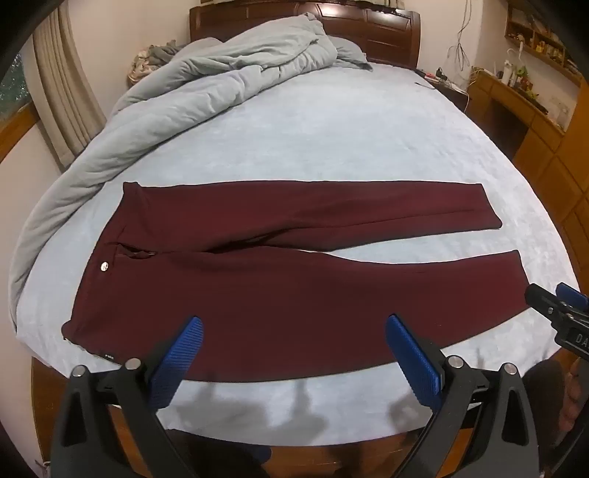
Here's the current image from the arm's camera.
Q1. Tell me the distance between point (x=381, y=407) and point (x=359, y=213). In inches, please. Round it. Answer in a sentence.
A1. The straight-line distance between point (x=381, y=407) and point (x=359, y=213) is 13 inches.

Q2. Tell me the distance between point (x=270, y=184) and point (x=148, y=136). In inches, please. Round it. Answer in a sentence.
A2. The straight-line distance between point (x=270, y=184) and point (x=148, y=136) is 17 inches.

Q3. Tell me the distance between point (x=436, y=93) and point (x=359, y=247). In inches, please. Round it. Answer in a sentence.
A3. The straight-line distance between point (x=436, y=93) and point (x=359, y=247) is 53 inches.

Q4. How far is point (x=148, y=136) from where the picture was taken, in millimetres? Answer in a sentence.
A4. The range from the camera to point (x=148, y=136) is 508 millimetres.

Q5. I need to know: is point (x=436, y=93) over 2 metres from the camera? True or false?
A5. False

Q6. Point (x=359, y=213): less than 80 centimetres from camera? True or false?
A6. True

